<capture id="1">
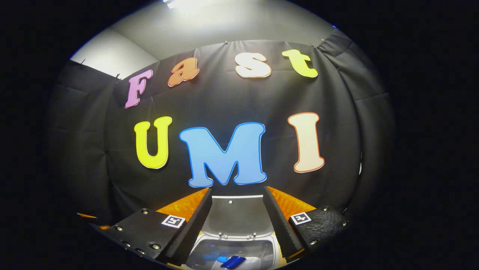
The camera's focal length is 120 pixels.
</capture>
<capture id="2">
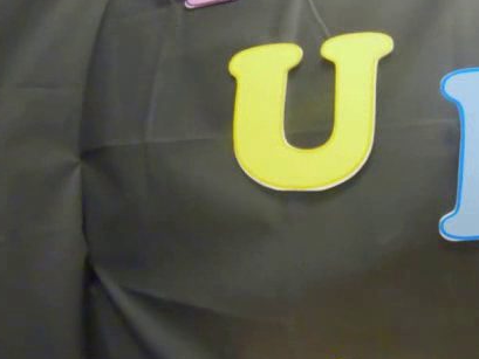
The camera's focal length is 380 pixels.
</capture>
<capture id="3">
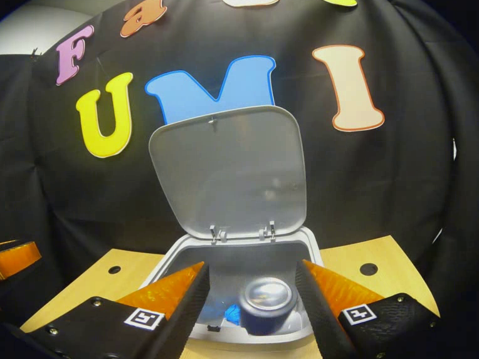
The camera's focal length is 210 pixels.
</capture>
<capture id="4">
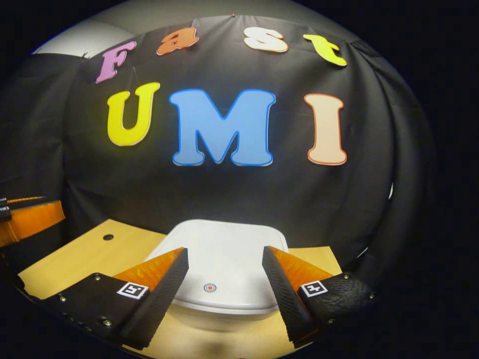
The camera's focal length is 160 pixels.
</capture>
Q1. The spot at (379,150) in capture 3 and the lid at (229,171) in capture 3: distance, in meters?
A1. Roughly 0.483 metres.

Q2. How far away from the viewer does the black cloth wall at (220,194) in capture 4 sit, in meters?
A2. Roughly 0.551 metres.

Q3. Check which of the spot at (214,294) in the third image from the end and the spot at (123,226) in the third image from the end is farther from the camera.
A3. The spot at (123,226) in the third image from the end.

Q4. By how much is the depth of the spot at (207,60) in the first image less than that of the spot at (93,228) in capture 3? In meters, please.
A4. 0.120 metres.

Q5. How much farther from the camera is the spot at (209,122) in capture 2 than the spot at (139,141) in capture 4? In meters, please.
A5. 0.262 metres.

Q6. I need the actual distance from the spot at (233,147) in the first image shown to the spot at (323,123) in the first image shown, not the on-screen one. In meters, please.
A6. Roughly 0.458 metres.

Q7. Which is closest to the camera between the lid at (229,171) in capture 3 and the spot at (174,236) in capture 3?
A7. The lid at (229,171) in capture 3.

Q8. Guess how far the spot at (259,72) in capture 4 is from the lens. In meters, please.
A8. Roughly 0.440 metres.

